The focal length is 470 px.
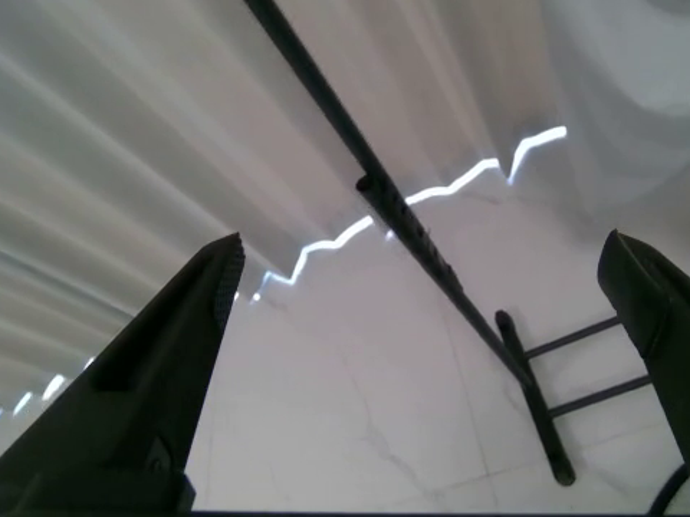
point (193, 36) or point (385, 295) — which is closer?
point (193, 36)

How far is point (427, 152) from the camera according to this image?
4.446ft

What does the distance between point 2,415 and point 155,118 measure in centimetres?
161.0

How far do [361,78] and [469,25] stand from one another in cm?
28.3

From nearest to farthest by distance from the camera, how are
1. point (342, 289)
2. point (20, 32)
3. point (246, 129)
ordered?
point (20, 32), point (246, 129), point (342, 289)

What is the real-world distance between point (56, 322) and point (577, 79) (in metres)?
1.699

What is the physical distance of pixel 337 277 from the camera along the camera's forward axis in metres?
1.502

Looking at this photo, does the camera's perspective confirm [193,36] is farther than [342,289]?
No

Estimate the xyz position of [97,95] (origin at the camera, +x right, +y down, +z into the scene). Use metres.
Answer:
(-0.553, -0.366, 1.092)

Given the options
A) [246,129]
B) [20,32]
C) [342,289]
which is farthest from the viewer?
[342,289]

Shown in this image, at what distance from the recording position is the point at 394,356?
4.078 feet

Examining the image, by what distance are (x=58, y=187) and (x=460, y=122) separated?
3.511ft

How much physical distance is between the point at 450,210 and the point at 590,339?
565 mm

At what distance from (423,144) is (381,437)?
2.625 feet

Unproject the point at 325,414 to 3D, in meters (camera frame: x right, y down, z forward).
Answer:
(-0.050, 0.418, 1.261)

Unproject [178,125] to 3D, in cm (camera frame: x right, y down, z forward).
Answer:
(-41.1, -33.2, 120.4)

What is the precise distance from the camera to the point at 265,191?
1416 mm

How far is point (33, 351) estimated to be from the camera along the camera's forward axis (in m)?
1.750

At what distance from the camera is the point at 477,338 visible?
1144 millimetres

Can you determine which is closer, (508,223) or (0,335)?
(508,223)

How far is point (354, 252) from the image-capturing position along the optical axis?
1521 mm

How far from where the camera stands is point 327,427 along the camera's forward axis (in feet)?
4.059

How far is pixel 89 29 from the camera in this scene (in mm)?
996
